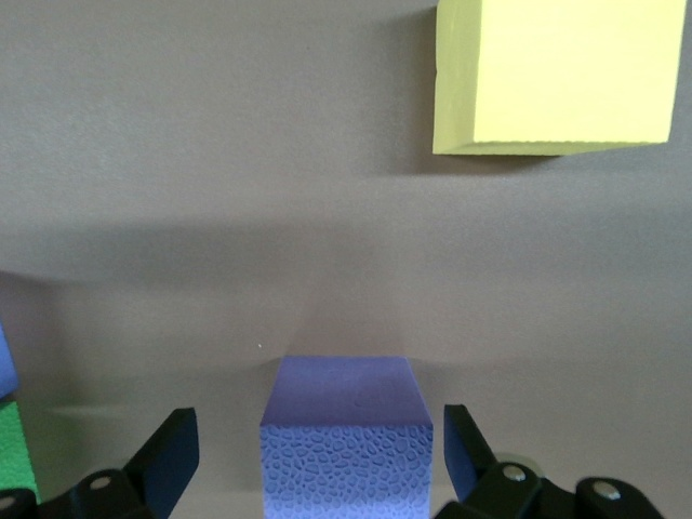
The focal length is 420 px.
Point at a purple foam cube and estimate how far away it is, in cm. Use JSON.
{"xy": [347, 426], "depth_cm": 14.6}
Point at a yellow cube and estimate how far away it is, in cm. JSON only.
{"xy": [542, 76], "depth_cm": 12.4}
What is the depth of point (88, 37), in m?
0.175
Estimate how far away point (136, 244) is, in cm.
19.0
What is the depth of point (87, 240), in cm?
18.9
